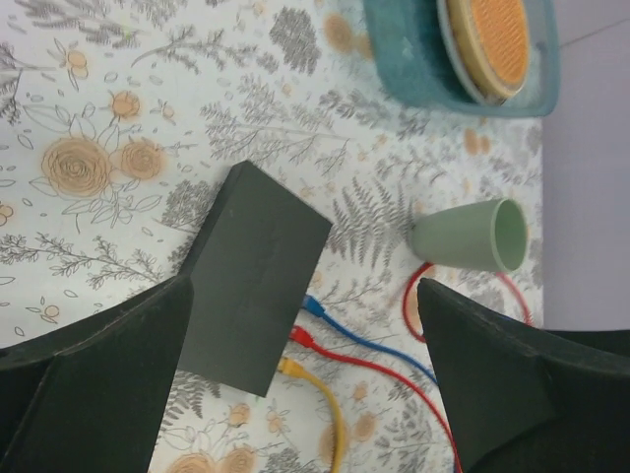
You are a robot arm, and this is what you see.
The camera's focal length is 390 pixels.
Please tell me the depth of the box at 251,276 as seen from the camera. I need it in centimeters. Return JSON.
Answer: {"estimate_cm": 29.6}
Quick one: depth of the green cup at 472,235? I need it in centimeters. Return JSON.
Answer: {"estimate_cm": 37.7}
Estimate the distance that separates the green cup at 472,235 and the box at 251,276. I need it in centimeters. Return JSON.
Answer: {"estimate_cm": 22.3}
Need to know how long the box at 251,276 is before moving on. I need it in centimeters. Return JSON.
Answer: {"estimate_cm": 15.5}
